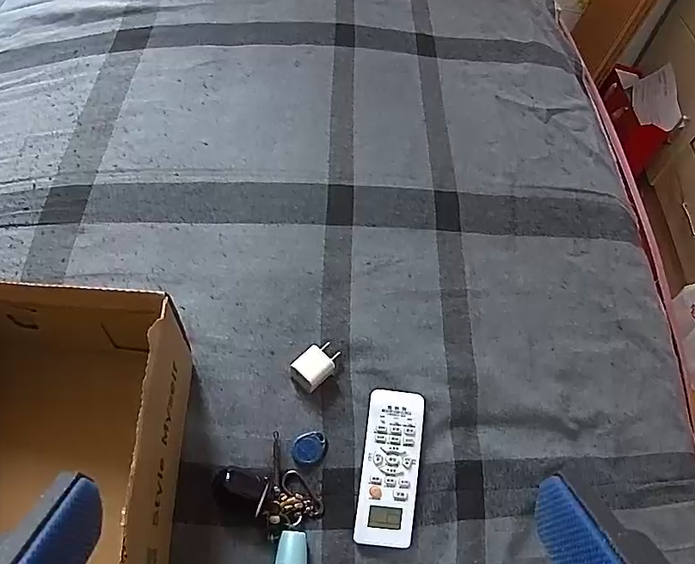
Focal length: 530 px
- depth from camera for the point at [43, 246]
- Roughly 0.507m.
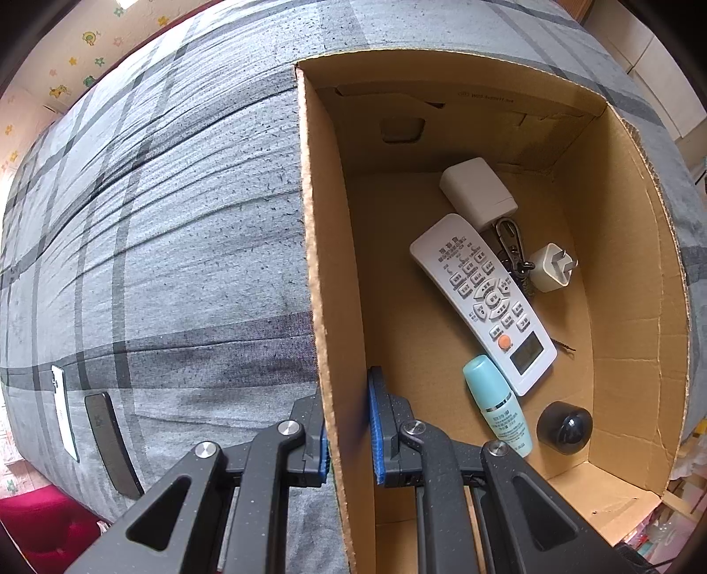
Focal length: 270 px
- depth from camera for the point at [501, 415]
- Roughly 0.147m.
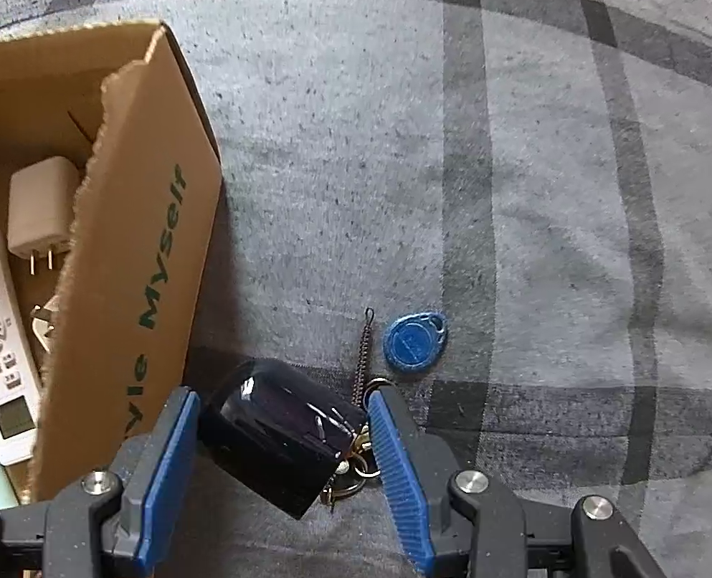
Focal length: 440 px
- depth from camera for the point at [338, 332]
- Roughly 0.213m.
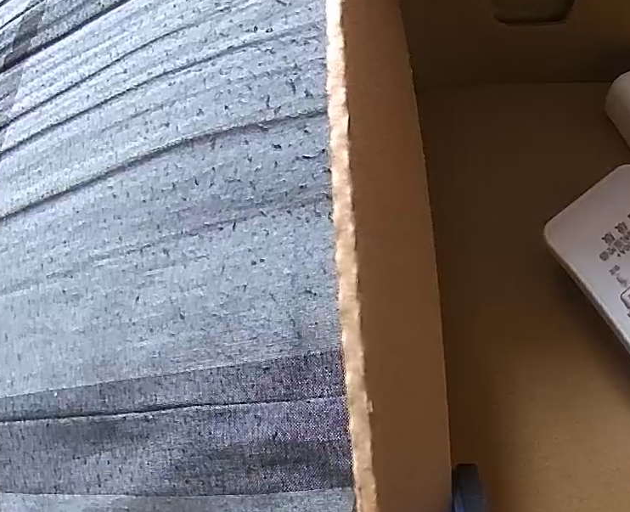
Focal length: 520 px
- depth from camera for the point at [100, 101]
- Roughly 0.281m.
